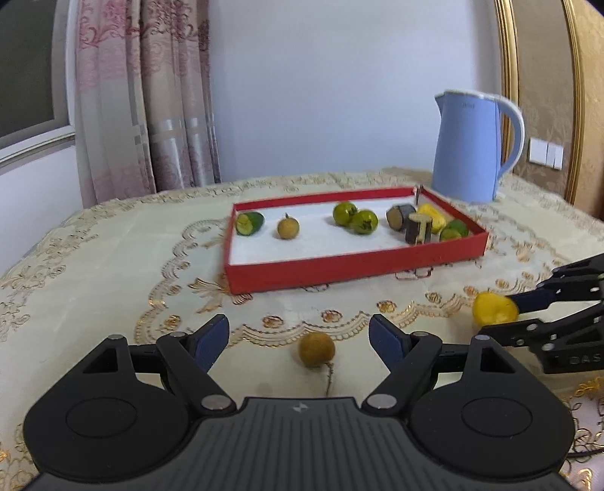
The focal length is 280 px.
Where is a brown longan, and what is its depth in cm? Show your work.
Location: (316, 349)
Edge pixels: (296, 350), (335, 350)
Span in the image = 335 - 296 = 39 px
Real span ≈ 2.8 cm
Distance from the camera = focal length · real span / span in the image = 280 · 2.8 / 39 = 20.1 cm
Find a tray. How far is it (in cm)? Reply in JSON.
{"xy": [340, 266], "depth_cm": 27.9}
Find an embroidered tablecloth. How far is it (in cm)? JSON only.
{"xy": [94, 272], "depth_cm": 32.3}
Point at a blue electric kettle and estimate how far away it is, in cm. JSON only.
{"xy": [472, 147], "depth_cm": 46.4}
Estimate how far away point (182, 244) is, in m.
0.39
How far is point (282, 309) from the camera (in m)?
0.26
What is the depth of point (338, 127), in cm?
114.3
